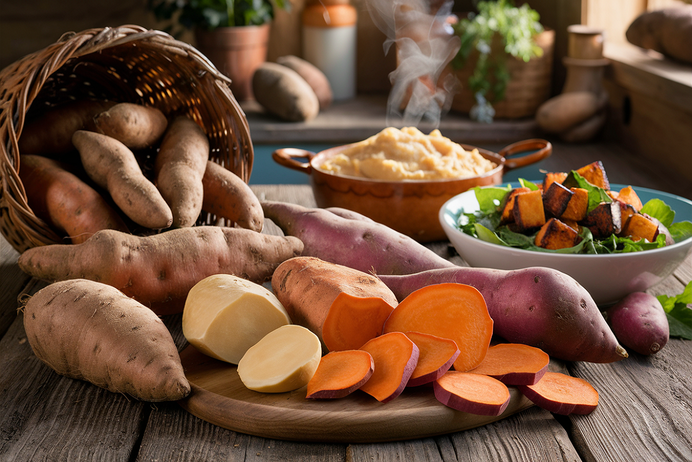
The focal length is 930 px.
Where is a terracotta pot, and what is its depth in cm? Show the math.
Location: (402, 195)
Edge pixels: (280, 164), (550, 153)
Span in pixels = sqrt((550 - 280)^2 + (164 - 153)^2) = 270 px
True span ≈ 23.5 cm
Distance = focal length * true span / span in pixels = 930 * 23.5 / 270 = 80.9 cm
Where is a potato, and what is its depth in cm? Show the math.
Location: (230, 316)
Edge pixels: (182, 323), (284, 309)
Span in pixels = sqrt((284 - 182)^2 + (323 - 309)^2) = 103 px
True span ≈ 6.7 cm
Distance = focal length * true span / span in pixels = 930 * 6.7 / 103 = 60.5 cm
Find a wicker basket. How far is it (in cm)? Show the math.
Location: (518, 84)
Edge pixels: (452, 110), (552, 65)
Span in pixels = sqrt((552 - 452)^2 + (110 - 65)^2) = 110 px
True span ≈ 17.2 cm
Distance = focal length * true span / span in pixels = 930 * 17.2 / 110 = 145.4 cm
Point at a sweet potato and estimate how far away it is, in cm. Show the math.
Location: (161, 261)
Edge pixels: (20, 267), (298, 253)
Span in pixels = sqrt((298 - 20)^2 + (267 - 253)^2) = 278 px
True span ≈ 20.2 cm
Distance = focal length * true span / span in pixels = 930 * 20.2 / 278 = 67.6 cm
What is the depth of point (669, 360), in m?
0.62
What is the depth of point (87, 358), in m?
0.59
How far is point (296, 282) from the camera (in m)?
0.65
